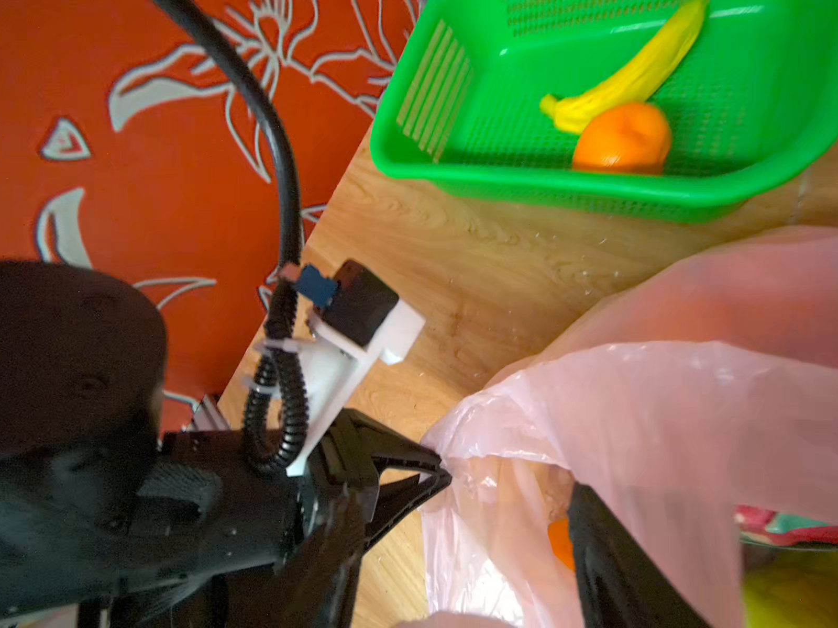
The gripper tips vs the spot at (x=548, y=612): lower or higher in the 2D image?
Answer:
Higher.
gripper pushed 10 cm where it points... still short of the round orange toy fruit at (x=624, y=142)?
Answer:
Yes.
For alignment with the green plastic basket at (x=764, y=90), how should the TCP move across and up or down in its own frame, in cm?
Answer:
Right 24.4 cm and up 10.5 cm.
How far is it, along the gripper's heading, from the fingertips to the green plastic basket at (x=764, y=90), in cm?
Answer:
Approx. 26.2 cm.
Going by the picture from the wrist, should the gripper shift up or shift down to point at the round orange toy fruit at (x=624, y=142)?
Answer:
Up.
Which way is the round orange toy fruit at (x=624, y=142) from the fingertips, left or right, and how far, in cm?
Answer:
Right 11.8 cm.
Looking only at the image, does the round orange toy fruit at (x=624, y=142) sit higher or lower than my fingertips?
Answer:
Higher.
